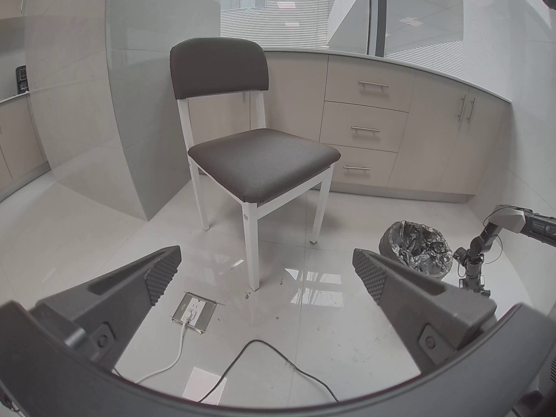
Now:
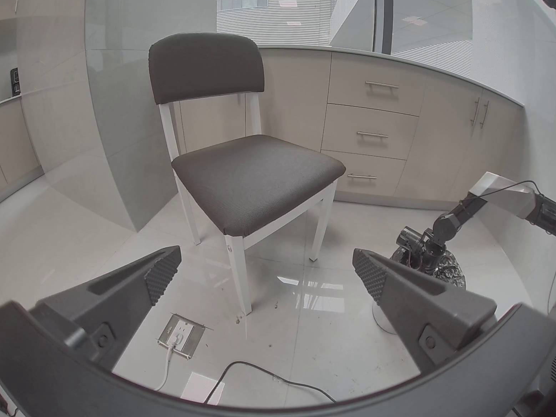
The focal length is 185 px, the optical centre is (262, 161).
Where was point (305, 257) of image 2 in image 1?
[306, 240]
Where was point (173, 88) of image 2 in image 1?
[190, 85]
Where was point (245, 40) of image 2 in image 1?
[252, 44]
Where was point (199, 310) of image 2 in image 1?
[211, 287]
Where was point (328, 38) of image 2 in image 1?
[326, 39]
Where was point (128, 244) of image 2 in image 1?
[140, 232]
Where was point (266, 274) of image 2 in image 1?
[271, 254]
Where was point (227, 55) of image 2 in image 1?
[237, 57]
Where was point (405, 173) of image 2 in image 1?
[396, 164]
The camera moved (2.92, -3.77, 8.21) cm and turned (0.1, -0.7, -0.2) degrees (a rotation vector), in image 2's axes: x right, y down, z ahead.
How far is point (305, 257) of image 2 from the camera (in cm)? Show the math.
Same point in image 1: (306, 240)
Lens distortion: too large to triangulate
Depth by eye ≈ 70.4 cm
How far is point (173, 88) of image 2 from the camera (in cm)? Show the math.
Same point in image 1: (190, 85)
Lens distortion: too large to triangulate
Depth by eye ≈ 46.2 cm
